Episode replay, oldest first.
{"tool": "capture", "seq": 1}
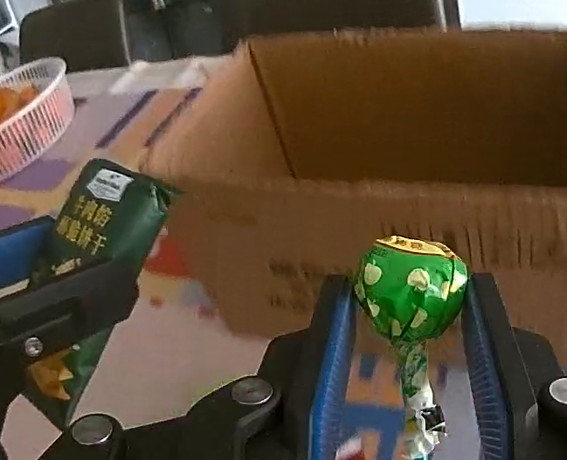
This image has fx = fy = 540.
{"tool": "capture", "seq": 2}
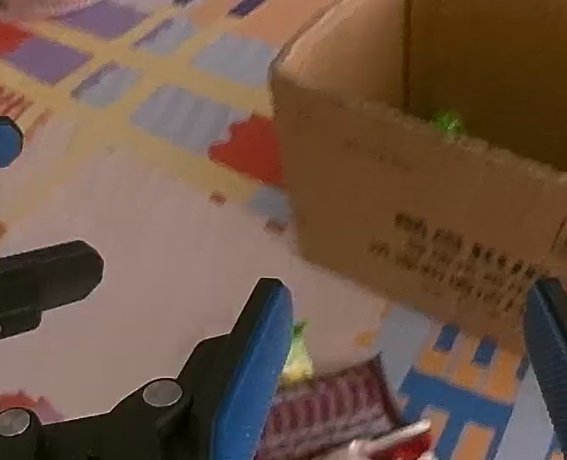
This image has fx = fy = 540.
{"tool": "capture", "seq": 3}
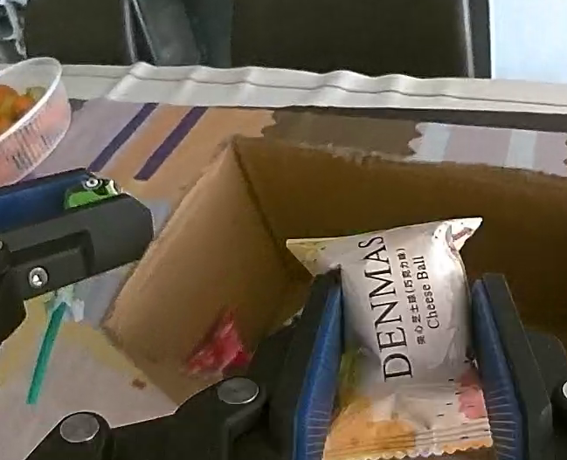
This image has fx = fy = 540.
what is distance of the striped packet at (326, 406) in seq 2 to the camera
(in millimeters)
273 millimeters

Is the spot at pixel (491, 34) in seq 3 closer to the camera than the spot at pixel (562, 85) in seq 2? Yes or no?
no

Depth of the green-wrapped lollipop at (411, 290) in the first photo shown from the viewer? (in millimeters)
109 millimeters

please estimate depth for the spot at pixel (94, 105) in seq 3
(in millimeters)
755 millimeters

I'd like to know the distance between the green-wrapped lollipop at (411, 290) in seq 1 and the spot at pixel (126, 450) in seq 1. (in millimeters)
65 millimeters

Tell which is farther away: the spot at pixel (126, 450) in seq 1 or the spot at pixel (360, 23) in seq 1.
the spot at pixel (360, 23) in seq 1

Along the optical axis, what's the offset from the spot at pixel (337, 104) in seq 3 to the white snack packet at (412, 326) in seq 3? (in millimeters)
-490 millimeters

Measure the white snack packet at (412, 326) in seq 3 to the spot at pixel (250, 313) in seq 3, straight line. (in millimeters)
277 millimeters

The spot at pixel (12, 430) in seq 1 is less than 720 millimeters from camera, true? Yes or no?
yes

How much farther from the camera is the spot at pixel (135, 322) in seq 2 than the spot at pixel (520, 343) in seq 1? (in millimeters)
242 millimeters

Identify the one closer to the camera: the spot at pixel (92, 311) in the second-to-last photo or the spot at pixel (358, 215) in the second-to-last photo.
the spot at pixel (358, 215) in the second-to-last photo

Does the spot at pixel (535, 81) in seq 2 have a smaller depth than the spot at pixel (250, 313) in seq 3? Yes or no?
yes

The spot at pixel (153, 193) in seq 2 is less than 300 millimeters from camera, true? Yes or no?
no

